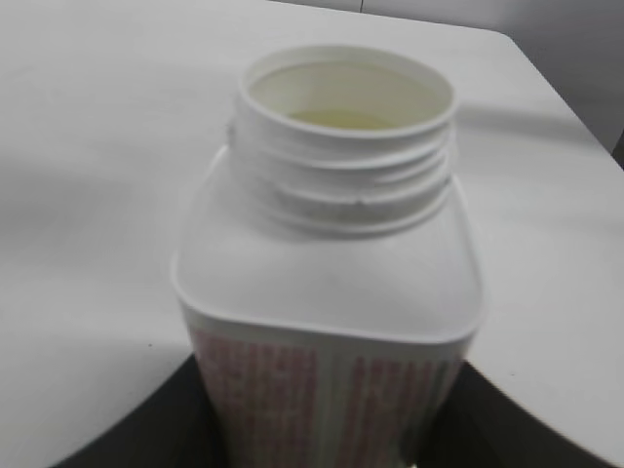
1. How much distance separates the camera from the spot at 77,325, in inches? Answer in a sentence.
The depth of the spot at 77,325 is 6.9 inches.
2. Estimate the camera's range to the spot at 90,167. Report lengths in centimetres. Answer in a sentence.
The spot at 90,167 has a depth from the camera of 24.7 centimetres.
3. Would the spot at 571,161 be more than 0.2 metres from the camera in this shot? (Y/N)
Y
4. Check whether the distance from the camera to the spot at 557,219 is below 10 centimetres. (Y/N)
N
